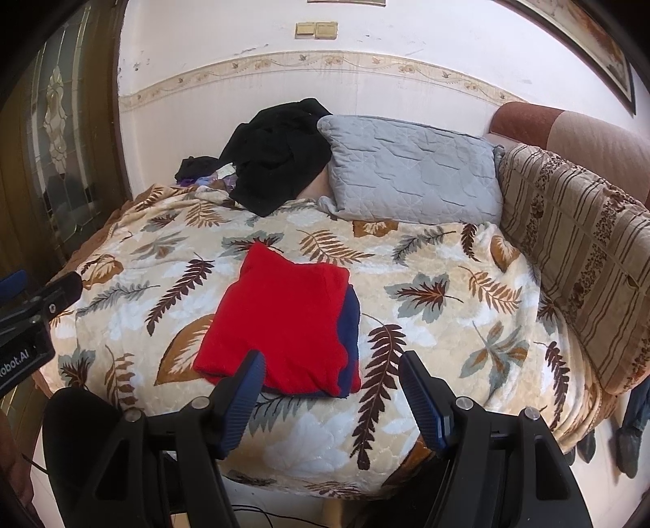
(1) Compare the depth of pixel (414, 182) and pixel (378, 295). Which is farther? Tell me briefly.
Solution: Pixel (414, 182), by depth.
(2) whether pixel (307, 275) is farther from the viewer than pixel (335, 440)
Solution: Yes.
(3) Give the depth of pixel (285, 282) relative to the camera. (Unit: meters) Tell me briefly.
Solution: Estimated at 0.375 meters.
(4) How far away does pixel (251, 250) sit from the point where this was shot? (Unit: meters) Tell me briefly.
Solution: Estimated at 0.468 meters.
